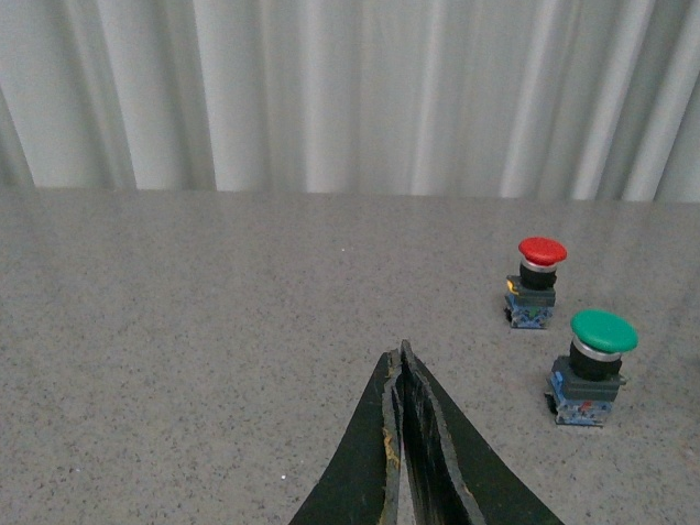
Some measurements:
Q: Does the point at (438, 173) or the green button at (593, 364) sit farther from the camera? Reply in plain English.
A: Ranking the point at (438, 173) and the green button at (593, 364) by depth, the farther comes out as the point at (438, 173).
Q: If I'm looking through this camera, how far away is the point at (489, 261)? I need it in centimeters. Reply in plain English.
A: Measured from the camera, the point at (489, 261) is 49.5 centimeters away.
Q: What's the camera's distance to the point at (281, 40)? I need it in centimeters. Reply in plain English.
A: From the viewpoint of this photo, the point at (281, 40) is 58.7 centimeters away.
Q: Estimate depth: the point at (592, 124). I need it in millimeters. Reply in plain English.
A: From the lens, the point at (592, 124) is about 621 millimeters away.
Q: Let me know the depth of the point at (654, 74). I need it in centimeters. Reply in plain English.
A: The camera is separated from the point at (654, 74) by 59.4 centimeters.
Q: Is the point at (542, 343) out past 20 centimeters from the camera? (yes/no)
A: Yes.
